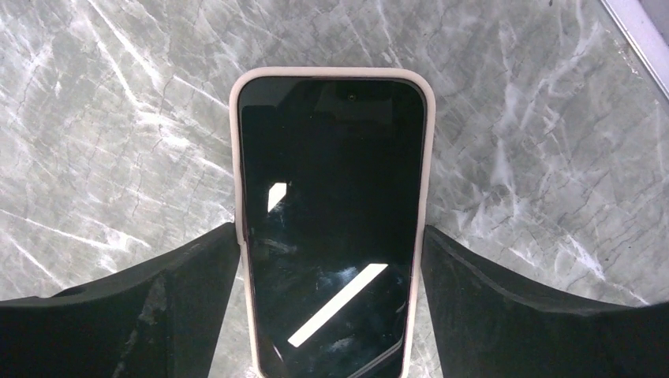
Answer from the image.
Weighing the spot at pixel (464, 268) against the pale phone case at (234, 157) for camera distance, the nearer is the spot at pixel (464, 268).
